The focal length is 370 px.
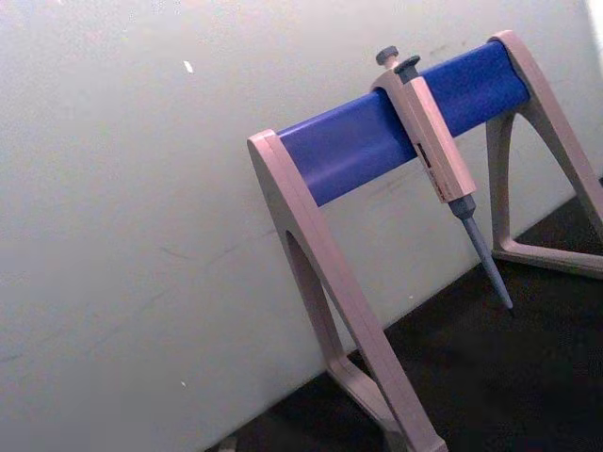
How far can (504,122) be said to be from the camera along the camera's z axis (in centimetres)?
28.6

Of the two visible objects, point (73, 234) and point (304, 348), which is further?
point (304, 348)

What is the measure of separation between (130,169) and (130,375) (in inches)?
8.03

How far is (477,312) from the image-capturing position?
306 mm

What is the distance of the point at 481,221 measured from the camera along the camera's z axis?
18.31 inches

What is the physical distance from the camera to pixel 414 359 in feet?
0.95

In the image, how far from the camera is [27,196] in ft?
1.02

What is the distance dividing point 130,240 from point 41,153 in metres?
0.10

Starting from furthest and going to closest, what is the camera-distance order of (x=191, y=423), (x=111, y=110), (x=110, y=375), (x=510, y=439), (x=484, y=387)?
1. (x=191, y=423)
2. (x=110, y=375)
3. (x=111, y=110)
4. (x=484, y=387)
5. (x=510, y=439)

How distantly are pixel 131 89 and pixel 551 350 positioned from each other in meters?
0.38

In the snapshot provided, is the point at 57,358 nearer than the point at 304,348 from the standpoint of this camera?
Yes

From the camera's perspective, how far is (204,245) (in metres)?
0.37

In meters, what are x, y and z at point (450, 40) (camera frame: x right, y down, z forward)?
(0.170, -0.208, 0.423)

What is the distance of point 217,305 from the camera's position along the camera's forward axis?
386 mm

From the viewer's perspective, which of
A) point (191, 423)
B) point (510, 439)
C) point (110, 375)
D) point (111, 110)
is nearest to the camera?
point (510, 439)

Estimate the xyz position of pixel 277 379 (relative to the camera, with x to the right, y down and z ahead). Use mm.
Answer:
(-29, 183, 424)

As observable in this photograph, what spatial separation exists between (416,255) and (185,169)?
28.6cm

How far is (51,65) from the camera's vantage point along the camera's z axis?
0.30 meters

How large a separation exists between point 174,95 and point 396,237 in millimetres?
285

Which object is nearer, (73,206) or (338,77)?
(73,206)

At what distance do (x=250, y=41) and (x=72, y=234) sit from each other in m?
0.24

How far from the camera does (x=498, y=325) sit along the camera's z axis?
11.20 inches

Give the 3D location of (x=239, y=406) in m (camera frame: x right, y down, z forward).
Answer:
(-0.071, 0.209, 0.414)
